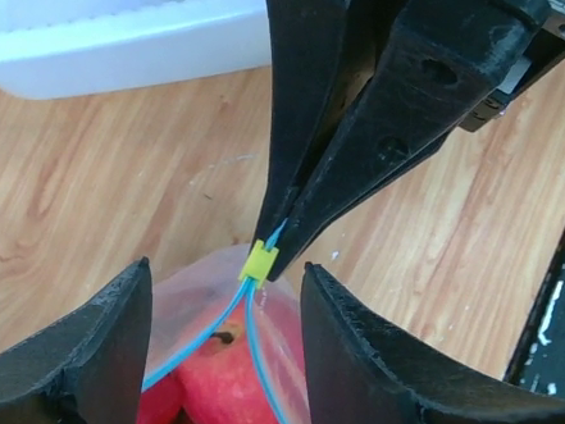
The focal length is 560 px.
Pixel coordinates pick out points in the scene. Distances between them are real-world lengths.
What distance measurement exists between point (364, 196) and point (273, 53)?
0.05 metres

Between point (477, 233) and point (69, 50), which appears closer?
point (69, 50)

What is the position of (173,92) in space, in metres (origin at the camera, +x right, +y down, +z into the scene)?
(-0.086, -0.094, 0.430)

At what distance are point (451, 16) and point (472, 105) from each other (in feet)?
0.06

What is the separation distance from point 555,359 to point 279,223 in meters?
0.30

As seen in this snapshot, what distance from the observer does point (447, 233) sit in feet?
1.34

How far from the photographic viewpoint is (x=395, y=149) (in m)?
0.14

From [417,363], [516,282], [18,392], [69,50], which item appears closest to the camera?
[18,392]

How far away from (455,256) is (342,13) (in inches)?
12.71

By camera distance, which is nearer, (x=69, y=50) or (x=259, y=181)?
(x=69, y=50)

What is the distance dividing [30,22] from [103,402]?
43.6cm

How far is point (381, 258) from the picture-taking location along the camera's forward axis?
40.7 centimetres

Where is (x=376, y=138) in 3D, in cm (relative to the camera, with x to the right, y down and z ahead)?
(2.3, -1.8, 13.9)

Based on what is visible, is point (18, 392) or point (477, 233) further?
point (477, 233)

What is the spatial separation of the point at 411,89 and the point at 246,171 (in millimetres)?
305

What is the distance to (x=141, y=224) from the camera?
1.358ft

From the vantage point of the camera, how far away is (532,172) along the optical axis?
16.30 inches

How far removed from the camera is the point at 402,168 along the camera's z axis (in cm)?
14.7

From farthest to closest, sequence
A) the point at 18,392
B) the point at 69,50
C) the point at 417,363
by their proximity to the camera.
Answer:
the point at 69,50
the point at 417,363
the point at 18,392

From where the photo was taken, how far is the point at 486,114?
0.544ft

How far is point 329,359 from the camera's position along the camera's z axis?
104 mm

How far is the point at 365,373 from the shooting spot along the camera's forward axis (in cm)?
8.1

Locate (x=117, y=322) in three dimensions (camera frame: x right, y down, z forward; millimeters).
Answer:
(-30, 20, 98)
